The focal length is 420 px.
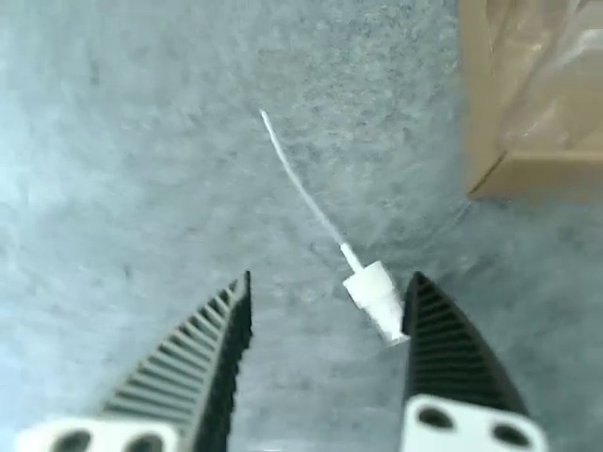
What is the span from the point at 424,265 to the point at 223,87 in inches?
6.64

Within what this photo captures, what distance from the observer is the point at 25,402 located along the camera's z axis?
0.245m

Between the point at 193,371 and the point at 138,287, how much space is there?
0.582 feet

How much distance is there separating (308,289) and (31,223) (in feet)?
0.612

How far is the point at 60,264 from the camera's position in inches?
10.46

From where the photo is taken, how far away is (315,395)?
22.4cm

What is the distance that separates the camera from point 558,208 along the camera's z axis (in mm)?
228

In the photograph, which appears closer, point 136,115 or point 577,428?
point 577,428

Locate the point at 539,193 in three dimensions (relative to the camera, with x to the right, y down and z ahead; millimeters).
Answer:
(130, -19, 232)

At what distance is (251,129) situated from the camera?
264mm

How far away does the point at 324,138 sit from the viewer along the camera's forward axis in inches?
10.15

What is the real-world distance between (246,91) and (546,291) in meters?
0.209

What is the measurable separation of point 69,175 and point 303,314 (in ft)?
0.591

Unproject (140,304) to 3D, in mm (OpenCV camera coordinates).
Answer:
(-95, 45, 252)

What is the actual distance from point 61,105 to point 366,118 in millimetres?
208

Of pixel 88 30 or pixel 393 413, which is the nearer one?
pixel 393 413

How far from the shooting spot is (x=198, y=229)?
10.02 inches

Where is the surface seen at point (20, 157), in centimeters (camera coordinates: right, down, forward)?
(-19.1, -4.8, 28.9)

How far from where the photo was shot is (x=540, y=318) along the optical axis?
0.218 m

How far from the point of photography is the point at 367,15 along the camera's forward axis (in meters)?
0.277
